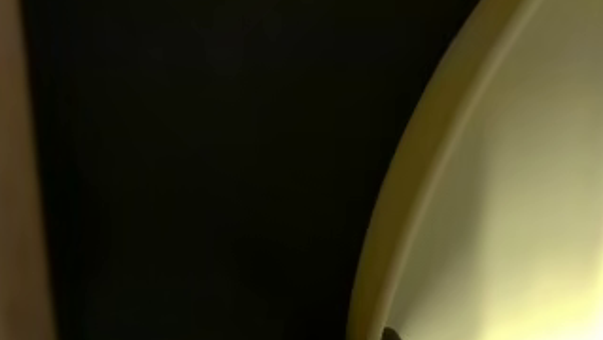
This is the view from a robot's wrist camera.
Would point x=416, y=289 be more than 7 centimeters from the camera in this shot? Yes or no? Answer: yes
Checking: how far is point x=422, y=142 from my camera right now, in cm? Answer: ~8.5 centimeters
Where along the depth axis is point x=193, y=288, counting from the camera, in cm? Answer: ~8.3 centimeters
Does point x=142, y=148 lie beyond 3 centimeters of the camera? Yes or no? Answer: yes
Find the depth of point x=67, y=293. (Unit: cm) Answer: ~7.5 centimeters
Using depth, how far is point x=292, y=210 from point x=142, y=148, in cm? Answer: ~2.3 centimeters
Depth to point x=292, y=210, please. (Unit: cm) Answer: ~8.5 centimeters
